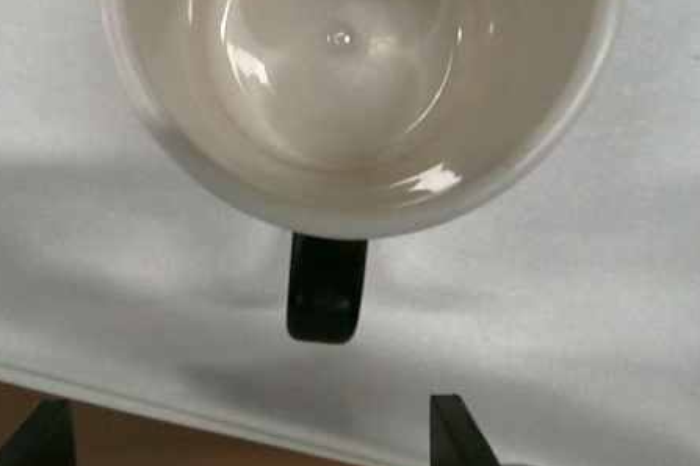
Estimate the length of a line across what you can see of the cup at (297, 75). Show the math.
True size: about 14.5 cm
Opposite edges: (121, 75), (595, 75)
Size in the image = 595 - 121 = 474 px
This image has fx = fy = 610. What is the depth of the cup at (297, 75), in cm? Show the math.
Distance = focal length * true size / size in the image = 610 * 14.5 / 474 = 18.7 cm
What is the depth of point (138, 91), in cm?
18.3
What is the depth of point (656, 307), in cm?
19.1
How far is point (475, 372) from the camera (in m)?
0.193
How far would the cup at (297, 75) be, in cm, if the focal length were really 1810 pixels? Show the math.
Distance = focal length * true size / size in the image = 1810 * 14.5 / 474 = 55.4 cm
